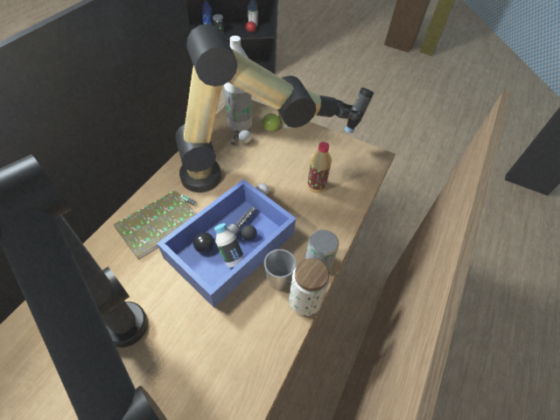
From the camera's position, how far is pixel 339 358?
62.41 inches

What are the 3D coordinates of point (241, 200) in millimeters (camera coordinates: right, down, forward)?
(-116, -27, 1088)

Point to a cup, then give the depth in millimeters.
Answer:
(279, 267), 946 millimeters

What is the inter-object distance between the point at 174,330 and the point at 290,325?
0.894 feet

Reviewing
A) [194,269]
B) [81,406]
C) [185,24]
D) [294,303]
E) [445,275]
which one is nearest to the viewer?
[81,406]

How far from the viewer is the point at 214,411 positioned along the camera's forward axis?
76.3 centimetres

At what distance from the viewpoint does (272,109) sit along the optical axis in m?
1.363

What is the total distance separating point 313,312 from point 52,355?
607 millimetres

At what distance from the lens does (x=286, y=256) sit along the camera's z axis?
90.6 centimetres

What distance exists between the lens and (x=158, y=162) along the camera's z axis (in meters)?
1.465

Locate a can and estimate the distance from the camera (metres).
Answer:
[323, 247], 0.886 metres

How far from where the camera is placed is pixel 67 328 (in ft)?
1.216

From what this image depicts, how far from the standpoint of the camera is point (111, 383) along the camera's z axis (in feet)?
1.222

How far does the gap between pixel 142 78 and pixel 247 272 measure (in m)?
0.746

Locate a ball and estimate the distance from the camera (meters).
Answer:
[204, 242], 0.942 meters

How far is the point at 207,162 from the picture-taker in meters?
1.032

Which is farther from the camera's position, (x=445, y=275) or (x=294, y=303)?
(x=294, y=303)

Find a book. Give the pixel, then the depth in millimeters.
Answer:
[153,223], 1015 millimeters

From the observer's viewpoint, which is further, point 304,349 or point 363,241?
point 363,241

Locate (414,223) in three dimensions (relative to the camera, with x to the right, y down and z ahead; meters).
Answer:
(0.747, 0.075, 2.037)

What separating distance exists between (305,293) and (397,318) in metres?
0.343
